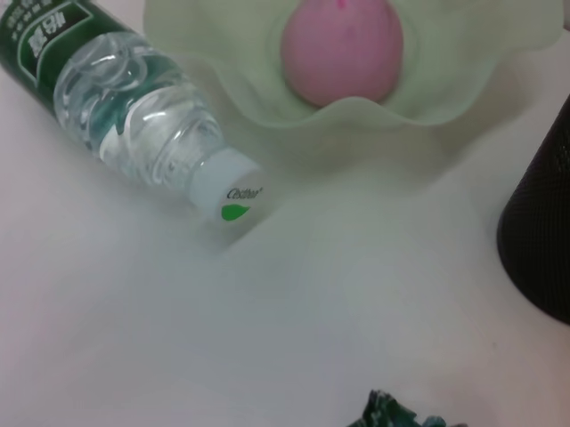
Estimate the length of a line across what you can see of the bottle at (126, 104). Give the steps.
True size ≈ 5.5 cm
Edges: (91, 150), (164, 56)
Size in pixels = √((164 − 91)² + (150 − 56)²) = 119 px
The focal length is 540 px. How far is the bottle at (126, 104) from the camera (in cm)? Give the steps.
Depth = focal length × true size ÷ size in pixels = 540 × 5.5 ÷ 119 = 25.0 cm
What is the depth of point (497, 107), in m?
0.295
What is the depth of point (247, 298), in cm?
24.2
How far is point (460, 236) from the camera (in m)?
0.255
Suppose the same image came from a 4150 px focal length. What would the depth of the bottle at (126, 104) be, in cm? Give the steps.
Depth = focal length × true size ÷ size in pixels = 4150 × 5.5 ÷ 119 = 191.8 cm
